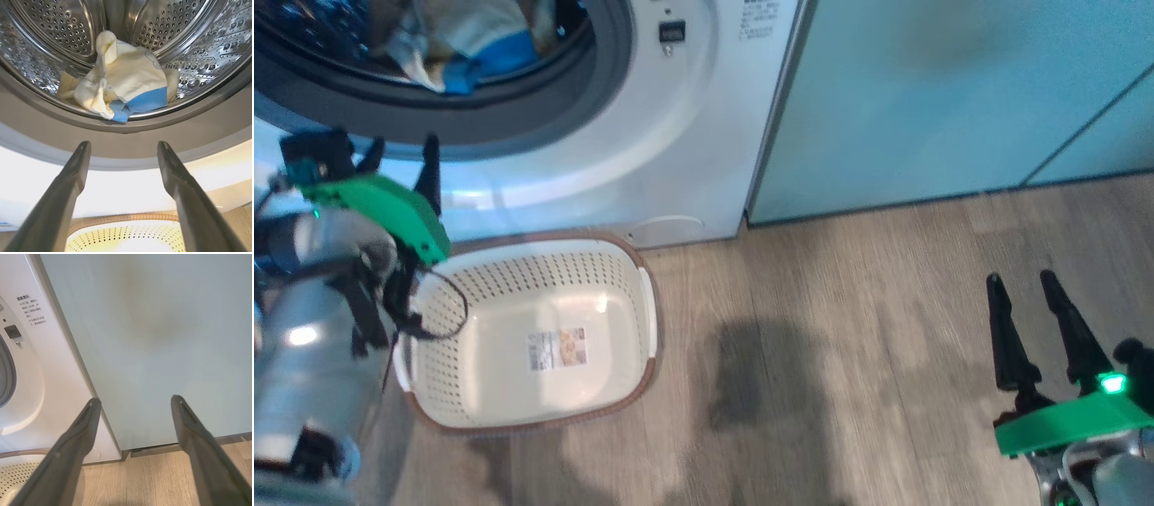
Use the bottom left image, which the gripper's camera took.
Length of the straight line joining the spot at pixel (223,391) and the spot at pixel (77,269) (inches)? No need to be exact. roughly 15 in
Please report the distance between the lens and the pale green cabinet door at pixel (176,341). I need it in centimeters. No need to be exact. roughly 31 cm
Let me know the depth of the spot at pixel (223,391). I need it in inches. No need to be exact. roughly 15 in
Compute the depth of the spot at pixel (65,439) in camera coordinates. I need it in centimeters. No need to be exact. roughly 8 cm
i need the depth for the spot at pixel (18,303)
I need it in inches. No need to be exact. roughly 11 in
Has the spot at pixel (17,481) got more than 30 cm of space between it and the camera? yep
